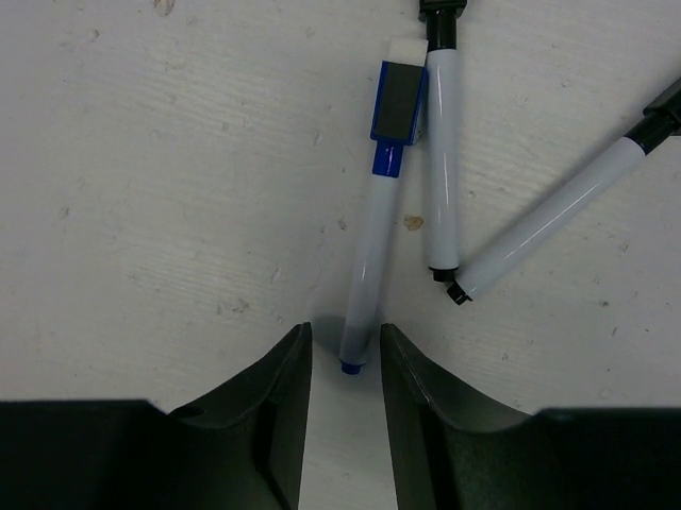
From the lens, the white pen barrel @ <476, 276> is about 5.4 inches away.
